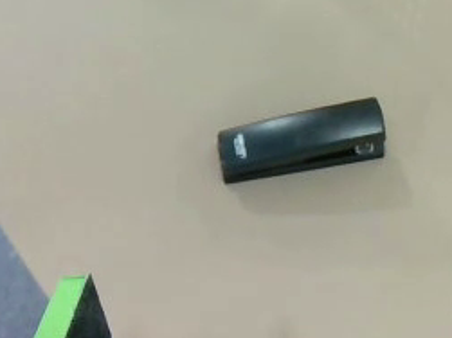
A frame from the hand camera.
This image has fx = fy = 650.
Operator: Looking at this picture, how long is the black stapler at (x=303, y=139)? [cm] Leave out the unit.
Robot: 11.4
